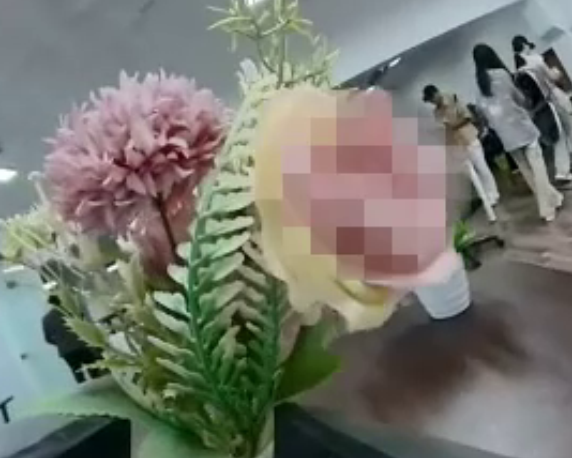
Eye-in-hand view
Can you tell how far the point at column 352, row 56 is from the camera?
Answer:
The depth is 388.2 cm.
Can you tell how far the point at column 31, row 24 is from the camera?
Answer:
The depth is 213.1 cm.
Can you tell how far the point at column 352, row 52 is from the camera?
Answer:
The depth is 387.8 cm.
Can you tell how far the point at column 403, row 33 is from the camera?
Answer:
The depth is 384.2 cm.
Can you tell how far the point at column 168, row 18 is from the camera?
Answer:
The depth is 312.9 cm.
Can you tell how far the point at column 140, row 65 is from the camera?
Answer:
The depth is 353.3 cm.
